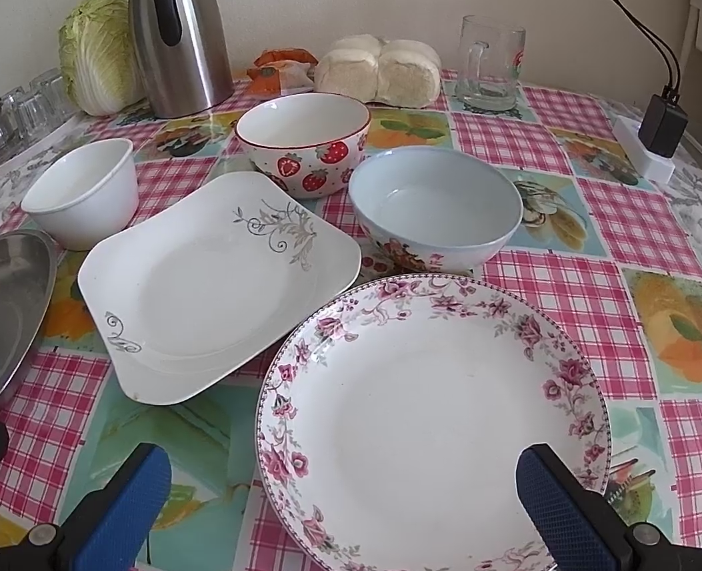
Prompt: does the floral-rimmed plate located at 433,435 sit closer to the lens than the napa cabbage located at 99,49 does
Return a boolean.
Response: True

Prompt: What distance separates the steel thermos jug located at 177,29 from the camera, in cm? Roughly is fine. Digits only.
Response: 38

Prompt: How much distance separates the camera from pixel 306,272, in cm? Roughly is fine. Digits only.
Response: 27

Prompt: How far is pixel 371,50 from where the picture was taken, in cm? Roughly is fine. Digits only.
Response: 45

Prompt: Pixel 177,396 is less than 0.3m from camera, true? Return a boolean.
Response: True

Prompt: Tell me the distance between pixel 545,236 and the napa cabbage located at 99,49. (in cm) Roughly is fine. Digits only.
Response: 61

